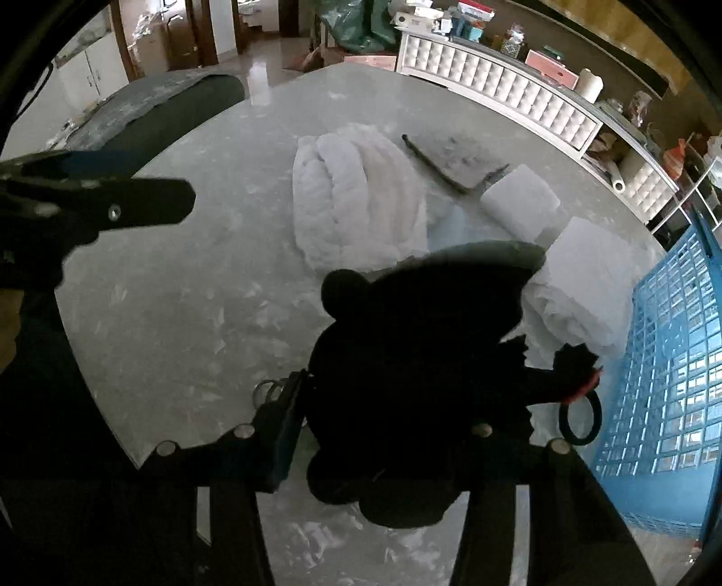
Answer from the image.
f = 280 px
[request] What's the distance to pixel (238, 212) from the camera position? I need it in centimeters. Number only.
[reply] 19.1
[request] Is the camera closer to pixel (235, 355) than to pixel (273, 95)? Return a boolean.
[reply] true
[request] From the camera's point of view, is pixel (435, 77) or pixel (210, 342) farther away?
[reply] pixel (435, 77)
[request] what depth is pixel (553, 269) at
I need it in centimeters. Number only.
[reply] 16.1
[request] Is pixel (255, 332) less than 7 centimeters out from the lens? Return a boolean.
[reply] false
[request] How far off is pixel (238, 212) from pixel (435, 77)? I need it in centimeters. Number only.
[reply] 151.8
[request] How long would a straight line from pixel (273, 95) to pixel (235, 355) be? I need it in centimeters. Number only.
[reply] 35.4
